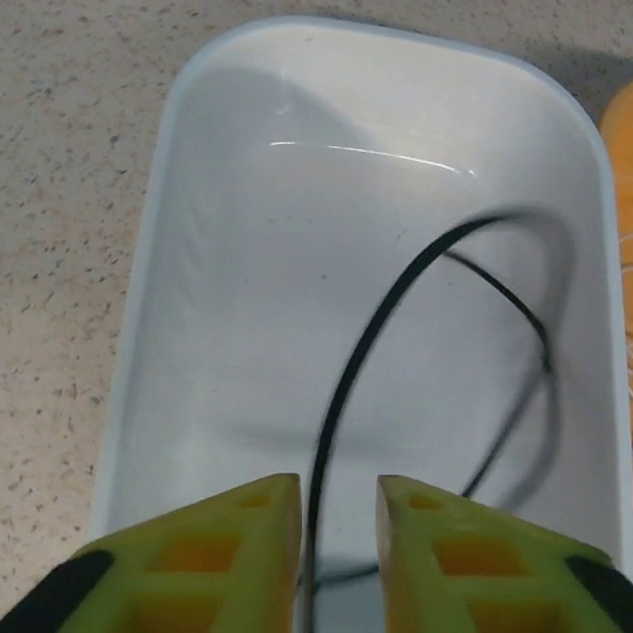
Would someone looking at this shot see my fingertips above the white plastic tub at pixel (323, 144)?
no
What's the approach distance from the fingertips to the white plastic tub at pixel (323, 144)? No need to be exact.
about 0.18m
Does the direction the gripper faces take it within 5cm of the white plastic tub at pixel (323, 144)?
yes
